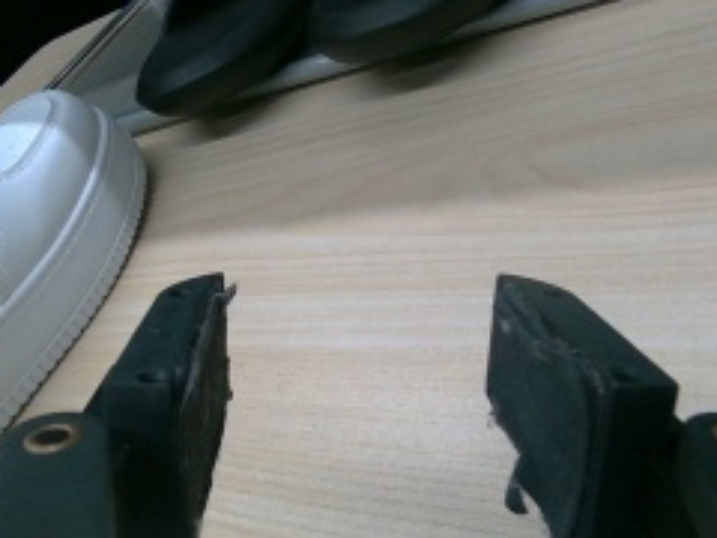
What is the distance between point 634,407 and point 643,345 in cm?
7.8

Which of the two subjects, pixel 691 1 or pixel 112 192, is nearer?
pixel 691 1

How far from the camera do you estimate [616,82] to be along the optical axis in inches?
8.10

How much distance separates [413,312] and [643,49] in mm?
114

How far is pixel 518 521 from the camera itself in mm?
128

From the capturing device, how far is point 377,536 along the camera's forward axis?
138 mm

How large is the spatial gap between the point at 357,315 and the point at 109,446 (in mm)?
121

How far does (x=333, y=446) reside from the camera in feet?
0.520

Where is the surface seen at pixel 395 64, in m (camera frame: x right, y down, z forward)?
(0.015, -0.087, 0.279)

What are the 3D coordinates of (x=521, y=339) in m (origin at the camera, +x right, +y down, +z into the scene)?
(0.022, 0.010, 0.091)

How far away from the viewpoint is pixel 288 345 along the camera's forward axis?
19.0 centimetres

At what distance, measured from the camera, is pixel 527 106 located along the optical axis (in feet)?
0.713

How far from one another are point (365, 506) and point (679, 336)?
0.076m

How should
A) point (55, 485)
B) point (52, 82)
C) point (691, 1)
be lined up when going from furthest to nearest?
point (52, 82), point (691, 1), point (55, 485)

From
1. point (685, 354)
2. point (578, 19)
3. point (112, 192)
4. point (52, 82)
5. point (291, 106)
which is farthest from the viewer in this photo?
point (52, 82)

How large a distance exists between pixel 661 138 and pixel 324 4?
0.138 metres

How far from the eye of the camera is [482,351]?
6.26 inches

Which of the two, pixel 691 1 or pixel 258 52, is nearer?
pixel 691 1

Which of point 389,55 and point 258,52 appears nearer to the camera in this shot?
point 389,55

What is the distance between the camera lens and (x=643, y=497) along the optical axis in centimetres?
7.4

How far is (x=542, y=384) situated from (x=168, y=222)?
0.722ft

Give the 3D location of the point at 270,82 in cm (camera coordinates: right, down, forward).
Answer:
(-4.2, -8.8, 30.4)

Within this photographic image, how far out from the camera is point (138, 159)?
301 mm
